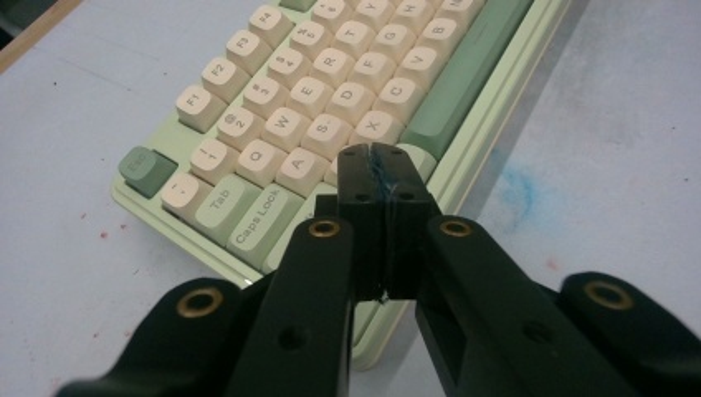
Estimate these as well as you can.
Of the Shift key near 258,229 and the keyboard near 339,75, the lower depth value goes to the Shift key.
